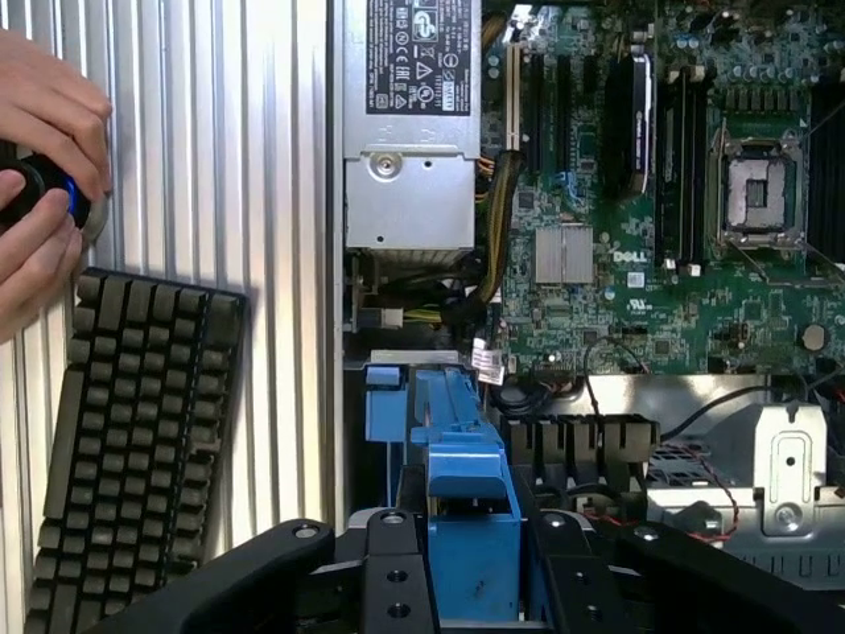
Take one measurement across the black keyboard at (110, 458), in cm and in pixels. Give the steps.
Actual size ≈ 12.1 cm
Endpoints: (53, 450), (213, 474)
Size in pixels = √((213 - 53)² + (474 - 450)²) = 162 px
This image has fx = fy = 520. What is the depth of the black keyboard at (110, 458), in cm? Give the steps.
Distance = focal length × actual size / size in pixels = 520 × 12.1 / 162 = 38.8 cm
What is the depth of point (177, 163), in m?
0.416
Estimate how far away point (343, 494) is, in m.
0.257
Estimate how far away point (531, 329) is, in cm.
40.8
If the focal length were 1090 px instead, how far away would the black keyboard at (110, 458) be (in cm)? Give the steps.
Distance = focal length × actual size / size in pixels = 1090 × 12.1 / 162 = 81.4 cm
